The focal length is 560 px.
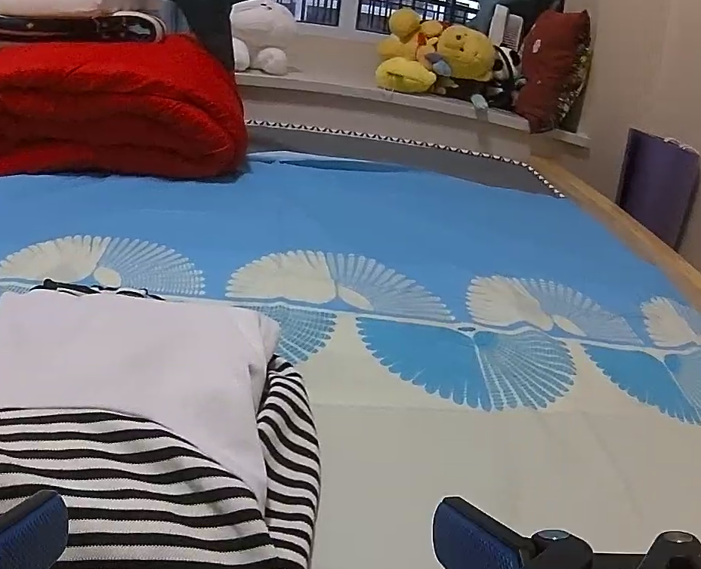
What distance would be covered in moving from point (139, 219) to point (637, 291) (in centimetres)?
82.7

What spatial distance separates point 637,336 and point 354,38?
70.74 inches

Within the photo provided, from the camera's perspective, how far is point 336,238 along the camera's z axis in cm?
85.8

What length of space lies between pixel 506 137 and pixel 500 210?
538 millimetres

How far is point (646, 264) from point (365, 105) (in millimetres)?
836

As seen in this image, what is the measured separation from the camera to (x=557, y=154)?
5.243 feet

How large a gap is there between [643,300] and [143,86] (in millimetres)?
916

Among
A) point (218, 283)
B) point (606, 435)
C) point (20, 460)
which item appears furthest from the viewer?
point (218, 283)

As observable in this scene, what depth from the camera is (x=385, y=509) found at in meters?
0.400

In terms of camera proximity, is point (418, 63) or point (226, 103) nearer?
point (226, 103)

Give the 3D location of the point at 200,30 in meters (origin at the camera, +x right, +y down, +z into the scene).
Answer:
(-0.294, -0.552, 1.093)

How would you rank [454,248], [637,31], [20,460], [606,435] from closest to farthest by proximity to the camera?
[20,460]
[606,435]
[454,248]
[637,31]

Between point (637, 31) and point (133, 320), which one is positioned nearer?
point (133, 320)

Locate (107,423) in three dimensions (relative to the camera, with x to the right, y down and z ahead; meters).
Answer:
(-0.157, 0.089, 0.335)

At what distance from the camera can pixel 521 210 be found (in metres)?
1.168

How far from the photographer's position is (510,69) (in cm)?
160.6

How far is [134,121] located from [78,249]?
34.3 cm

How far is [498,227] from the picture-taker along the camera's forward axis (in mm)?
1039

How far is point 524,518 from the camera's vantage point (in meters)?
0.413

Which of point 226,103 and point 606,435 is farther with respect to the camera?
point 226,103

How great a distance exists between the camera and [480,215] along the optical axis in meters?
1.082

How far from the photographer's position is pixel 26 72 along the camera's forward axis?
0.839 m

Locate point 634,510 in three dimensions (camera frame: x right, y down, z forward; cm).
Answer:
(26.7, 19.0, 43.8)
